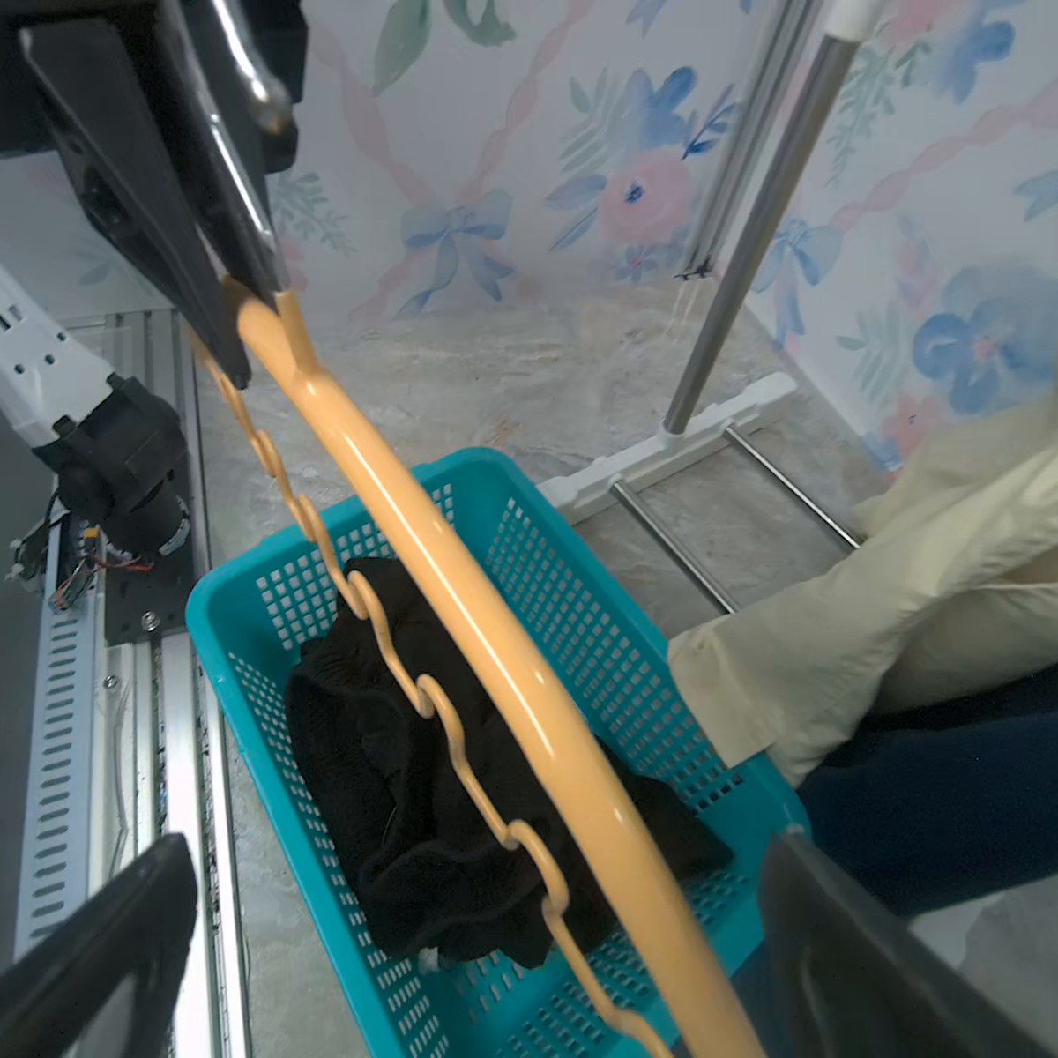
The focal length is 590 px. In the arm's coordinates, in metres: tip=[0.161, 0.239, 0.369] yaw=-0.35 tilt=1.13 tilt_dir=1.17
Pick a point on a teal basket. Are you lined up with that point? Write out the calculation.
Teal basket: pixel (473, 1008)
Where the gripper would land if it went straight down: (431, 980)
Gap right in the picture ≈ 0.028 m
Gap up in the picture ≈ -0.011 m
Picture right, in the arm's axes = (cos(yaw), sin(yaw)) = (cos(-0.35), sin(-0.35)) = (0.939, -0.343)
Picture up, in the arm's axes = (-sin(yaw), cos(yaw)) = (0.343, 0.939)
Move = gap right × picture right + gap up × picture up = 0.028 × (0.939, -0.343) + (-0.011) × (0.343, 0.939) = (0.023, -0.020) m
Goal = tip + move = (0.161, 0.239) + (0.023, -0.020) = (0.184, 0.219) m
Length of the move = √(0.023² + (-0.020)²) = 0.030 m
Lined up (within 0.02 m)? 0.030 ≥ 0.02, so no
